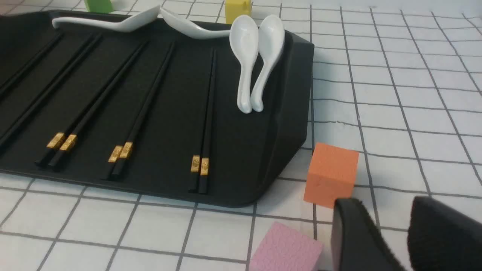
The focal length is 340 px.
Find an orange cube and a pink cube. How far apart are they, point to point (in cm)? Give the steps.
Orange cube: pixel (331, 173), depth ≈ 26.9 cm
Pink cube: pixel (285, 248), depth ≈ 23.3 cm
Difference across the image ≈ 6.2 cm
Depth difference = 26.9 − 23.3 = 3.6 cm
Distance = √(difference across the image² + depth difference²) = √(6.2² + 3.6²) = 7.2 cm
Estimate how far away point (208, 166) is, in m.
0.318
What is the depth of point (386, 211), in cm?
28.9
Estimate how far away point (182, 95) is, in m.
0.411
